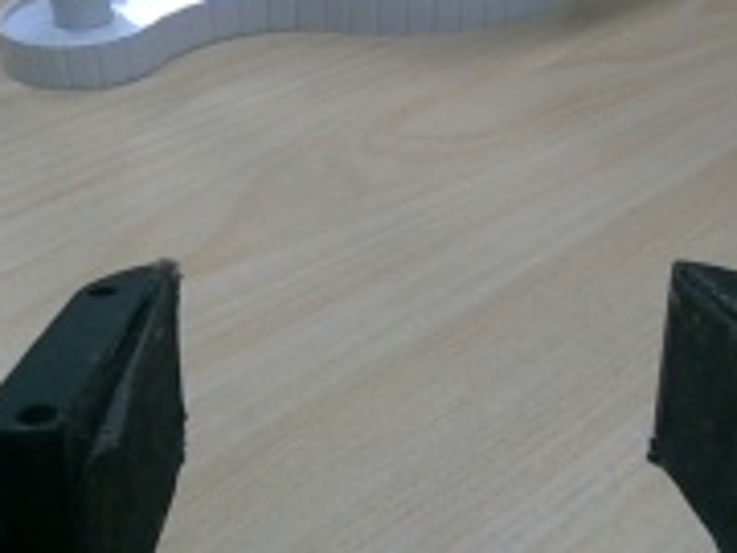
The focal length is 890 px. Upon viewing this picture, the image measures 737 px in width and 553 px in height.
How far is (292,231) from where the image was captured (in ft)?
0.743

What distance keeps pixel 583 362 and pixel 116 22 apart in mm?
196

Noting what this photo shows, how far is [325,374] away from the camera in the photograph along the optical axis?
18.6 cm

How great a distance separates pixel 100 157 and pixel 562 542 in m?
0.170

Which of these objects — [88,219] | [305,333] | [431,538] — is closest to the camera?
[431,538]

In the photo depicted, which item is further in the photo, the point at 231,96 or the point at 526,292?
the point at 231,96

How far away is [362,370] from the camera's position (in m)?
0.187

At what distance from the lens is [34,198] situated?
238mm

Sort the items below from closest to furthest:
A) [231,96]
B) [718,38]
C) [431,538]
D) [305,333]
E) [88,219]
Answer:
[431,538]
[305,333]
[88,219]
[231,96]
[718,38]

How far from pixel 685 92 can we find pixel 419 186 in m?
0.106

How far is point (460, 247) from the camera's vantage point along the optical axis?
0.724 feet

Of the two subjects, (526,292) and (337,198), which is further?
(337,198)

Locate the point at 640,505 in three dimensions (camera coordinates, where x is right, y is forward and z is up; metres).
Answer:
(0.048, 0.160, -0.041)

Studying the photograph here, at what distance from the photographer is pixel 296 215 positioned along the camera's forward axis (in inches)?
9.14

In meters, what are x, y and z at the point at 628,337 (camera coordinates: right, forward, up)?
(0.057, 0.195, -0.013)

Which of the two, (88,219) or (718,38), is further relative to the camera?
(718,38)

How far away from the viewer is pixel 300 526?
15.6cm

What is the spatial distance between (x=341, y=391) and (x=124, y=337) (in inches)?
3.93

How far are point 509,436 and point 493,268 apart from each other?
0.054m

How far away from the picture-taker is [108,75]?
0.939ft

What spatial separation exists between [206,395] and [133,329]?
3.77 inches

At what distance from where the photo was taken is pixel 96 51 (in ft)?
0.923

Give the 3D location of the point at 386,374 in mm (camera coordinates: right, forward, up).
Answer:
(4, 186, -20)
